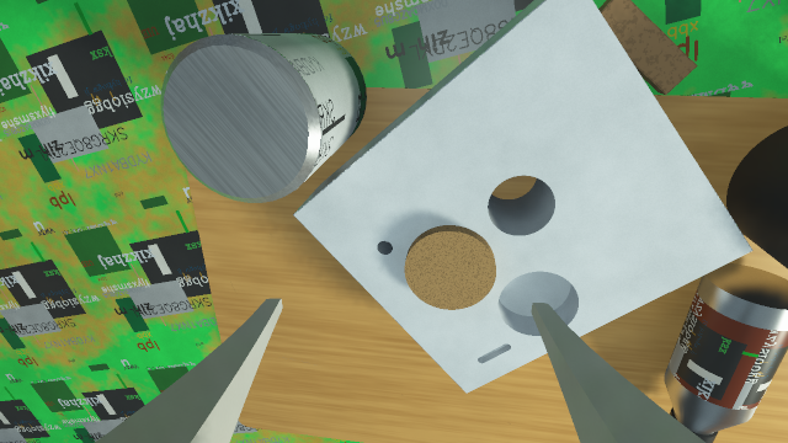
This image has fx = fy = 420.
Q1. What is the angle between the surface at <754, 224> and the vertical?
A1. 2°

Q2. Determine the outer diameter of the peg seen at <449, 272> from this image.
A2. 5.4 cm

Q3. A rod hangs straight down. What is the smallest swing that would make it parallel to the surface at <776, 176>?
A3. 2°

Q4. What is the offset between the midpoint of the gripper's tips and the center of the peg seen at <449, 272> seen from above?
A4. 4.1 cm

